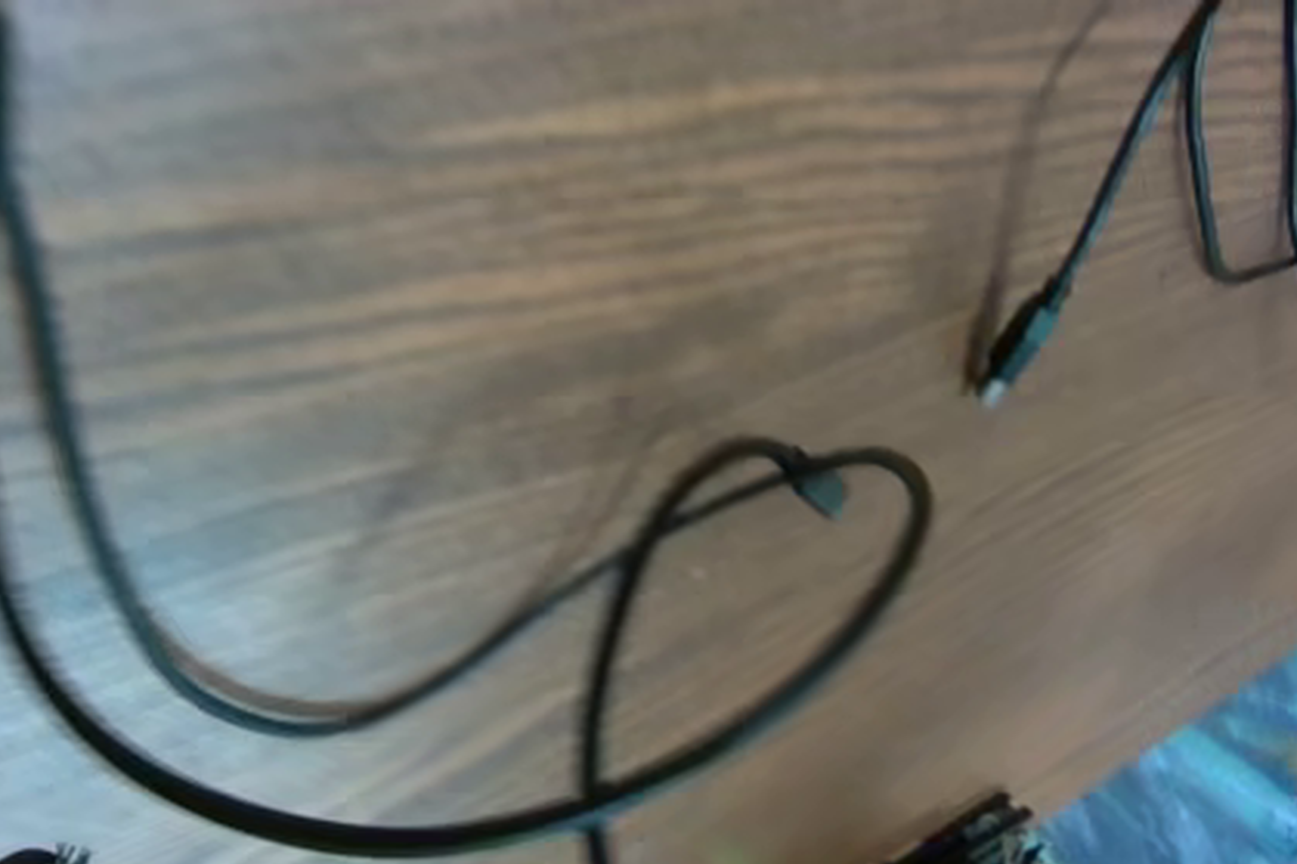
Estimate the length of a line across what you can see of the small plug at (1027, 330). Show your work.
True size ≈ 4.4 cm
Endpoints: (979, 395), (1061, 286)
Size in the image = √((1061 - 979)² + (395 - 286)²) = 136 px
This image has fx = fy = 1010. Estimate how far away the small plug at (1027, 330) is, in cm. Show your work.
Distance = focal length · true size / size in the image = 1010 · 4.4 / 136 = 32.7 cm
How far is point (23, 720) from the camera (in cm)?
21.9
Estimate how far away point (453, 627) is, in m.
0.274
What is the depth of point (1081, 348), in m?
0.378
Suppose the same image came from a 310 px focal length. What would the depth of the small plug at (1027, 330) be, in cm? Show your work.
Distance = focal length · true size / size in the image = 310 · 4.4 / 136 = 10.0 cm
